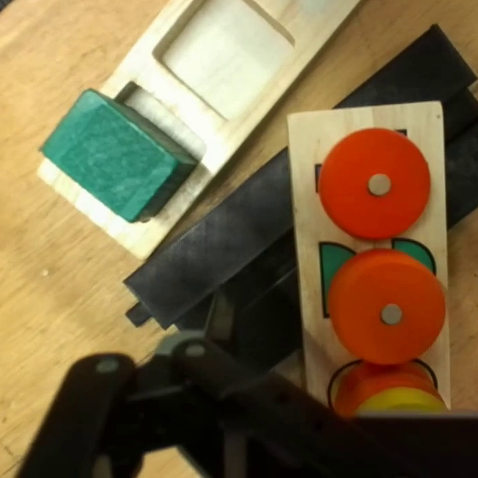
To remove the red disc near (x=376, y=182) from the shot by discarding one half, left or right, which half goes?
A) left B) right
Answer: B
Suppose two grippers wait at opposite side edges of the image. Which one, left or right, has the longer reach to the red disc?
A) left B) right
Answer: A
